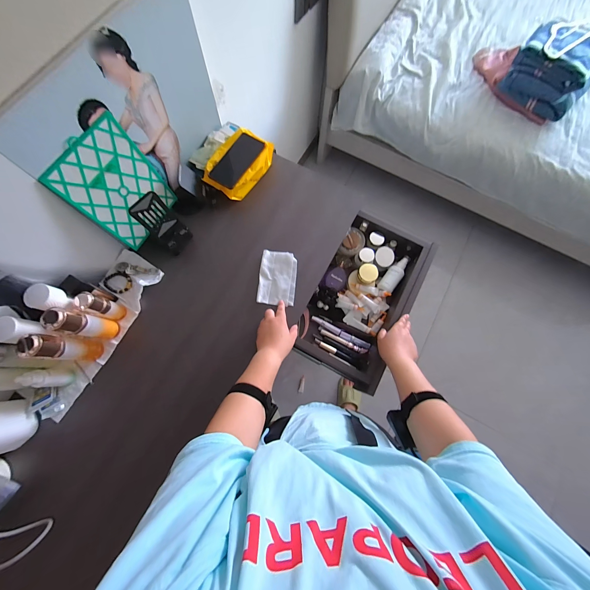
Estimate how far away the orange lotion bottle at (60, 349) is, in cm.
52.2
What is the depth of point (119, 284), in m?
0.636
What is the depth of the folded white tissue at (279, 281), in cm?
66.0
